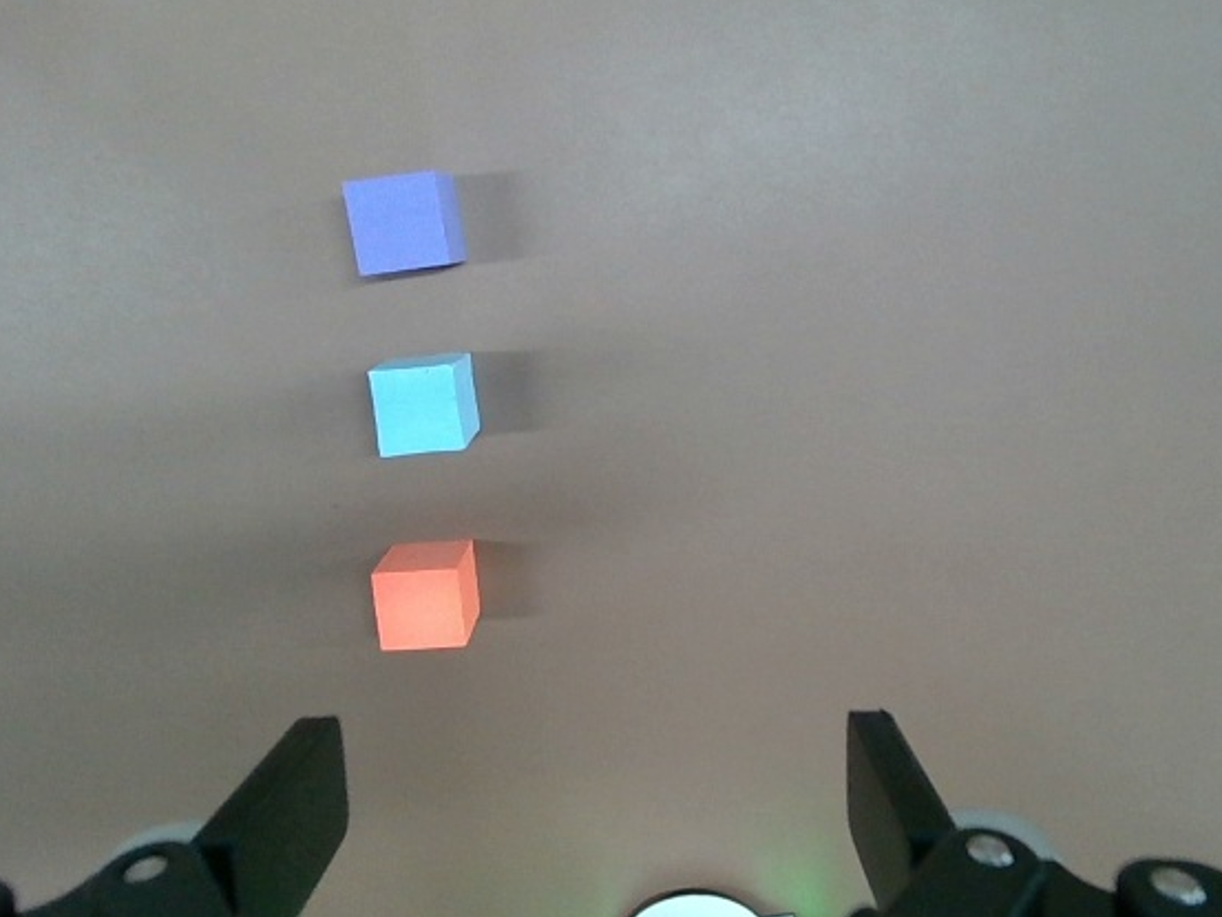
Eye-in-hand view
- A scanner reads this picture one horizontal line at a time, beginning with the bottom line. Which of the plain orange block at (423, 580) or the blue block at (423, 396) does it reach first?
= the plain orange block
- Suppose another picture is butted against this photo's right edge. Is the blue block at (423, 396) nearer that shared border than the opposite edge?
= no
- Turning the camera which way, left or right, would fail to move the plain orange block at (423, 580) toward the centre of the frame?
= right
